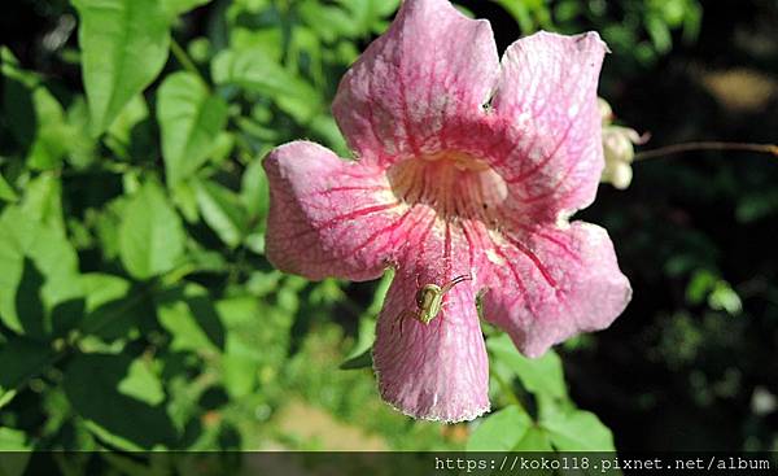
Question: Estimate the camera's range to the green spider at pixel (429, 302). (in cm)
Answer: 21.8

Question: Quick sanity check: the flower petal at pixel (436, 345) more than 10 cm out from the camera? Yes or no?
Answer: yes

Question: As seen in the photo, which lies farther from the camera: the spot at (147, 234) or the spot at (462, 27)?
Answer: spot at (147, 234)

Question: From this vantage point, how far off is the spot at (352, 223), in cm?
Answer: 23.3

